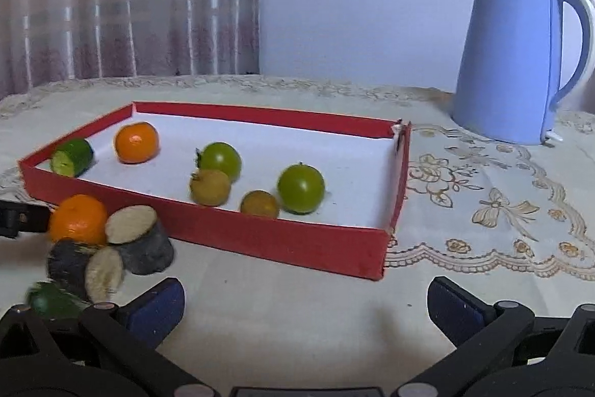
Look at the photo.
Query: Hey, quick question: would the green fruit located at (300, 185) be too wide for the gripper if the fingers open to 0.055 meters? (Y/N)
Result: N
Query: What horizontal direction, left or right, takes the patterned cloth located at (591, 217) to the green fruit located at (300, 185) in this picture?
Result: Left
Query: left or right: which way must the blue kettle shift to be centred horizontally in the frame?
Result: Left
Query: From the patterned cloth located at (591, 217), which vertical direction in the image leads to the blue kettle? Say up or down.
Result: Up
Query: Compared with the blue kettle, is the patterned cloth located at (591, 217) closer to the camera or farther from it?
Result: Closer
Query: Tell me: is the blue kettle closer to or farther from the camera than the green fruit located at (300, 185)?
Result: Farther
Query: With the blue kettle as the reference, is the green fruit located at (300, 185) down or up on screen?
Result: Down
